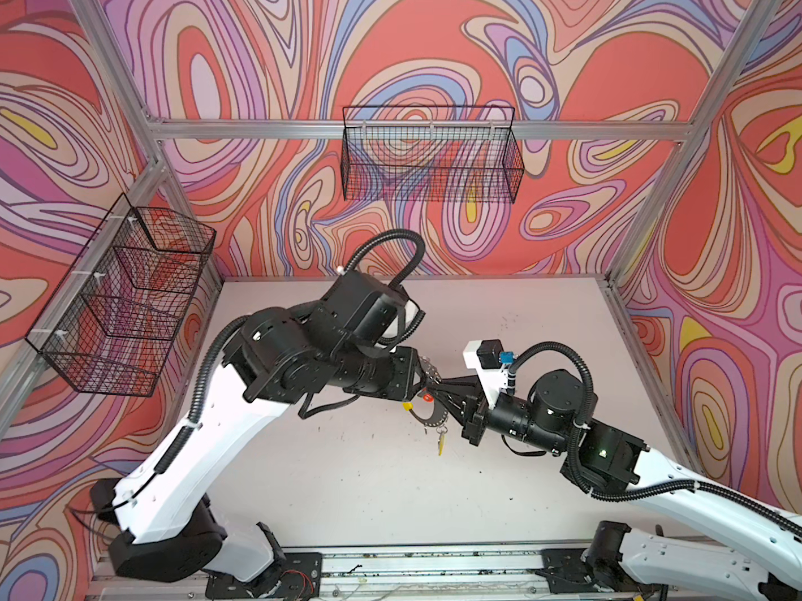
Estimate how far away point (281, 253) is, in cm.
121.1
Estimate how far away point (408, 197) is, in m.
1.103
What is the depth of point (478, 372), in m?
0.555
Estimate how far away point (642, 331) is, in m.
1.152
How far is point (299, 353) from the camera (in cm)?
36.1
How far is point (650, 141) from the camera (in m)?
0.981
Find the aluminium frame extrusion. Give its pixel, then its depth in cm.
(159, 121), 89.4 cm
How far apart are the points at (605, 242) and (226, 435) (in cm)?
117.0
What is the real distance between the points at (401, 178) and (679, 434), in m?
0.910
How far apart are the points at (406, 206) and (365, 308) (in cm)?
75.4
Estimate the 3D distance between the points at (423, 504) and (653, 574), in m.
0.396
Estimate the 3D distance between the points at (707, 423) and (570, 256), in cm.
56.2
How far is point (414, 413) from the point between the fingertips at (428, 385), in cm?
7.6
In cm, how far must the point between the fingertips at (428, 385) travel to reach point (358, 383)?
19.5
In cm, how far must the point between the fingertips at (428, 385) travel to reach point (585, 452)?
23.3
